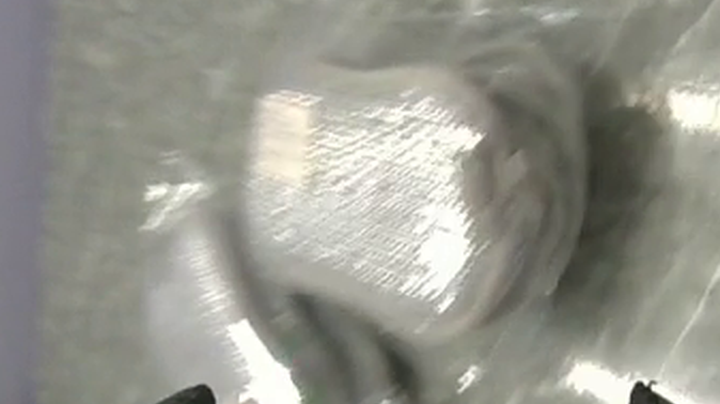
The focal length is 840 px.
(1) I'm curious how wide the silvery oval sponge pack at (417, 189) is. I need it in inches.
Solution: 3.6
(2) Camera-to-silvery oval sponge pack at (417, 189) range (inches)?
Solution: 10.7
